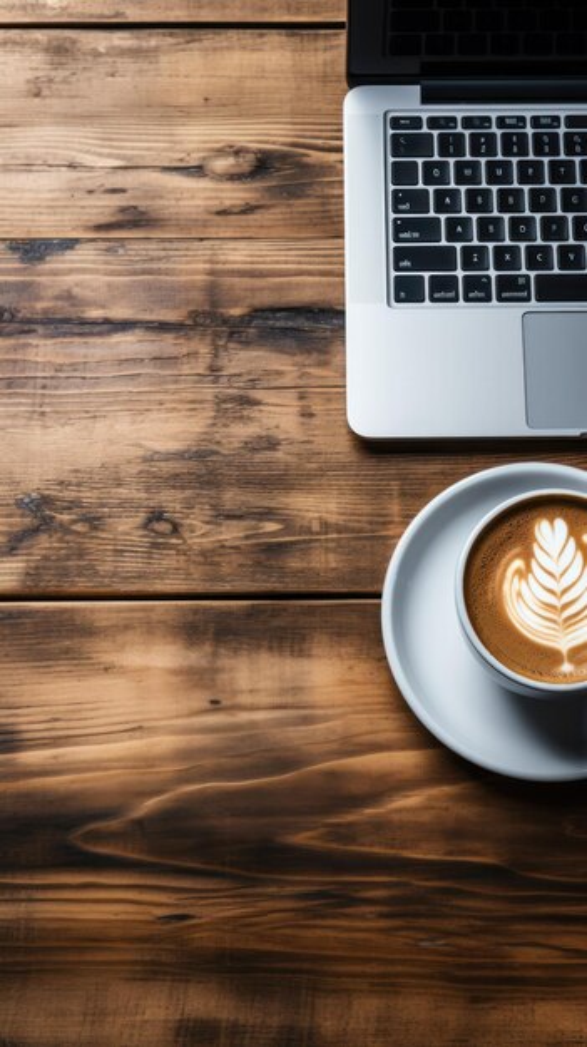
Query: Find the depth of the black key located at (423, 260). [inches] A rough figure will do.
Result: It's about 41 inches away.
